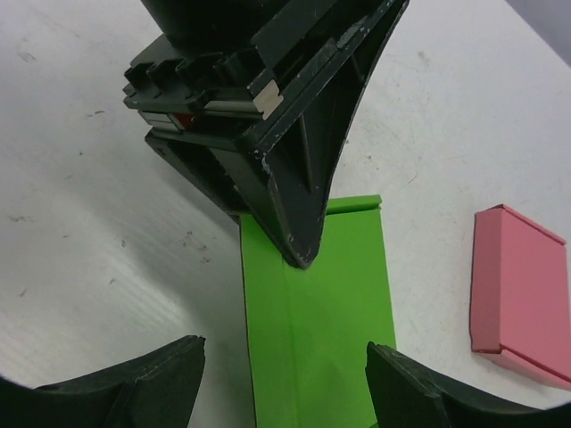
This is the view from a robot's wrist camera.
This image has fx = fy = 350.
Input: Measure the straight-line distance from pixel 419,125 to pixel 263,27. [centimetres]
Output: 28.1cm
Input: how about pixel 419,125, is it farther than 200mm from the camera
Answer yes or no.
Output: yes
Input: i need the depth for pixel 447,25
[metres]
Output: 0.417m
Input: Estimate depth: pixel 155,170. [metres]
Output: 0.221m
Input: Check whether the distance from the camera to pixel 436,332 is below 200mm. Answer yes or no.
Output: no
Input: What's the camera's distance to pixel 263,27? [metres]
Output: 0.089m
